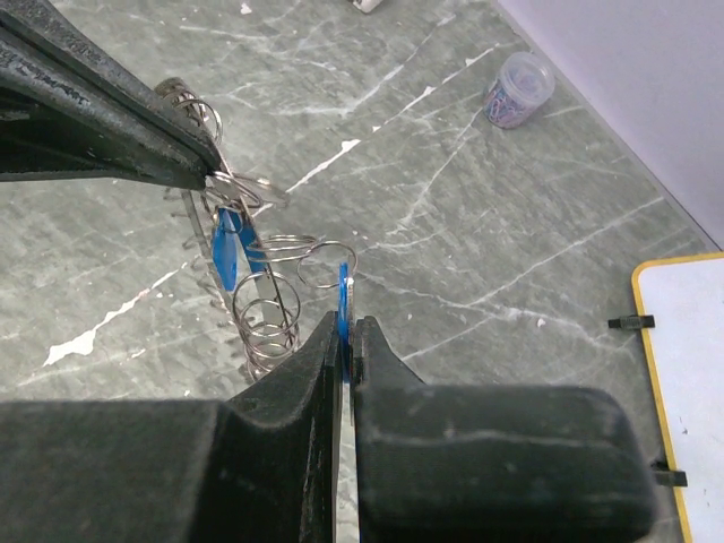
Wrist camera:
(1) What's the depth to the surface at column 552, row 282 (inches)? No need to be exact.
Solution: 18
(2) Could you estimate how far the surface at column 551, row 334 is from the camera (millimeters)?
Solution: 449
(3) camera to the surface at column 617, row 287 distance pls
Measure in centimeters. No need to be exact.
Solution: 49
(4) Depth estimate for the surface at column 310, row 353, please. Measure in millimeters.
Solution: 104
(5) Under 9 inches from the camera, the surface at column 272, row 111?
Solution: no
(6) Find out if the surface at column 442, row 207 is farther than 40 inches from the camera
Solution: no
